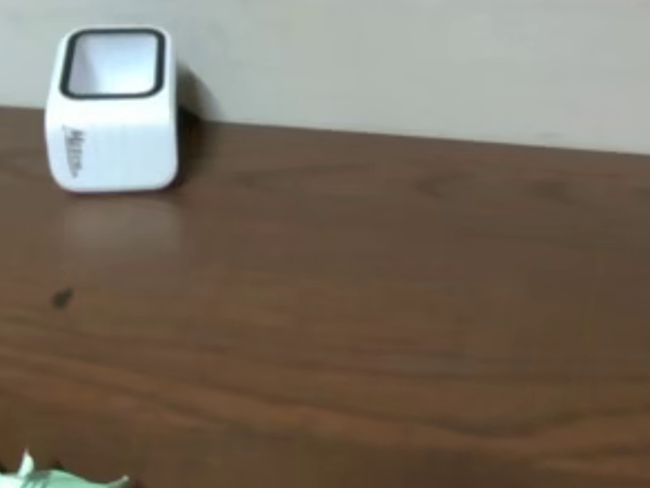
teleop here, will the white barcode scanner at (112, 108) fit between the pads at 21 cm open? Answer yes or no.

yes

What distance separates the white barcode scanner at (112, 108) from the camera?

Close to 19.2 in.

